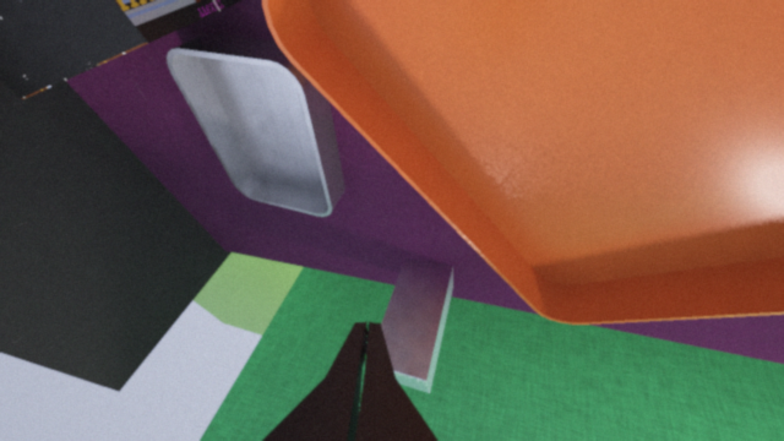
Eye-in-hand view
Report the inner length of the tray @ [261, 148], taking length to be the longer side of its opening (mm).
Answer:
Roughly 146 mm.
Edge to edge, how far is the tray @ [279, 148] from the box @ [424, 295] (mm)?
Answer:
Roughly 115 mm.
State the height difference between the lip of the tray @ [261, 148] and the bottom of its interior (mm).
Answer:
Roughly 27 mm.
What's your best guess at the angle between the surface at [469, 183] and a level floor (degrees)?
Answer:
Roughly 1 degree.
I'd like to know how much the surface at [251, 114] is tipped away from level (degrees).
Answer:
Roughly 0 degrees.
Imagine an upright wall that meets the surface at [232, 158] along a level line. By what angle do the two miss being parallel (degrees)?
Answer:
Roughly 0 degrees.
